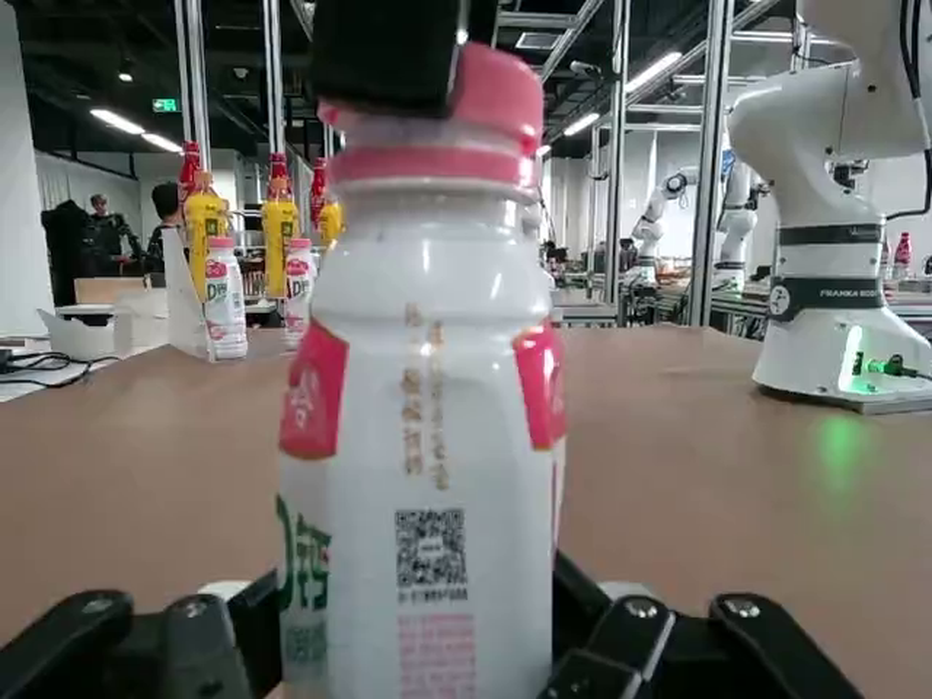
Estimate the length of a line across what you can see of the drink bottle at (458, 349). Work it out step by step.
Real span ≈ 4.9 cm
Endpoints: (297, 349), (561, 349)
Apparent span = 561 - 297 = 264 px
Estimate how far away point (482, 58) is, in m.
0.097
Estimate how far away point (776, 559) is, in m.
0.321
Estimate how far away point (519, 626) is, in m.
0.101
